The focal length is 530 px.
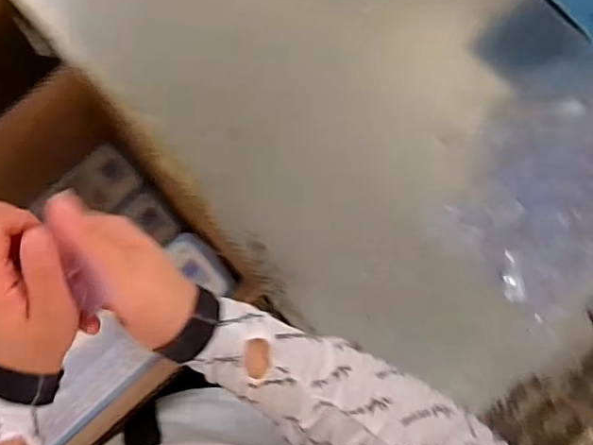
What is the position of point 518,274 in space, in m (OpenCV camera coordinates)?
(0.242, 0.059, 0.642)

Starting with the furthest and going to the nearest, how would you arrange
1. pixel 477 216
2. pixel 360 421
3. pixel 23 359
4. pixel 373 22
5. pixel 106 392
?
pixel 373 22 → pixel 477 216 → pixel 106 392 → pixel 360 421 → pixel 23 359

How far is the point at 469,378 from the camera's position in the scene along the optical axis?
626 mm

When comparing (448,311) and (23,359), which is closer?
(23,359)

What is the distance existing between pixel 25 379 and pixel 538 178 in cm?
56.0

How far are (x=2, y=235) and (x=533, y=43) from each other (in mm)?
619

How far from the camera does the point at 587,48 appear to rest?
627 mm

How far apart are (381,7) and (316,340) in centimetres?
61.1

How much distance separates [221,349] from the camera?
329 millimetres

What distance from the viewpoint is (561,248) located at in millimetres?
651

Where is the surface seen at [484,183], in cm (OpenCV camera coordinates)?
(20.2, -4.2, 63.0)

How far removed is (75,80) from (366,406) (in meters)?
0.36

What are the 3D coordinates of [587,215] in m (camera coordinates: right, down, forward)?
(0.317, -0.007, 0.651)

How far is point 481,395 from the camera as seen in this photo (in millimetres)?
631

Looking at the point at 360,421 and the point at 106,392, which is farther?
the point at 106,392

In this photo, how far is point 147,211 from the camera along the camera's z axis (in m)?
0.73

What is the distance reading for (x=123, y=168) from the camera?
28.18 inches

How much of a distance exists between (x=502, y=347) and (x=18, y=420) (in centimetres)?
51.8

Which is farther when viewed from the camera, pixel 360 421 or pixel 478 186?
pixel 478 186

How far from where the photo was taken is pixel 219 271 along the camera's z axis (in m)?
0.59

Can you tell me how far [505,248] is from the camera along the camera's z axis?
64.0 centimetres

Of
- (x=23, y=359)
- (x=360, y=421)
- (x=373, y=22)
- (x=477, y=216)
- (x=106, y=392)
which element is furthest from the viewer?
(x=373, y=22)

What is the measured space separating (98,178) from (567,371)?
0.62 m
